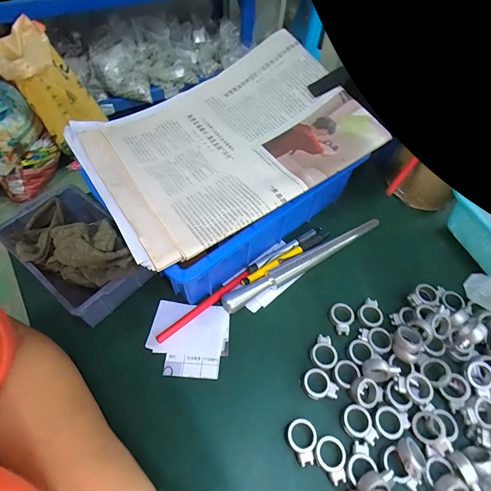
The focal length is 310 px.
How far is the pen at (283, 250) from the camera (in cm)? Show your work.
Edge pixels: (247, 270), (319, 228)
Real span across the view ≈ 10.4 cm
Apparent span = √((319 − 247)² + (270 − 228)²) = 83 px
Distance = focal length × real span / apparent span = 310 × 10.4 / 83 = 38.8 cm
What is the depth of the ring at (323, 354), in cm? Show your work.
Edge pixels: (322, 334), (322, 369)
Real span across the view ≈ 3.5 cm
Apparent span = 369 − 334 = 35 px
Distance = focal length × real span / apparent span = 310 × 3.5 / 35 = 31.0 cm
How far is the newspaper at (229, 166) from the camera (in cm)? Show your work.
Edge pixels: (105, 203), (347, 95)
Real span across the view ≈ 28.5 cm
Apparent span = √((347 − 105)² + (203 − 95)²) = 265 px
Distance = focal length × real span / apparent span = 310 × 28.5 / 265 = 33.3 cm
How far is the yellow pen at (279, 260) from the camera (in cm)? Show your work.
Edge pixels: (243, 285), (321, 232)
Real span across the view ≈ 11.5 cm
Apparent span = √((321 − 243)² + (285 − 232)²) = 94 px
Distance = focal length × real span / apparent span = 310 × 11.5 / 94 = 37.9 cm
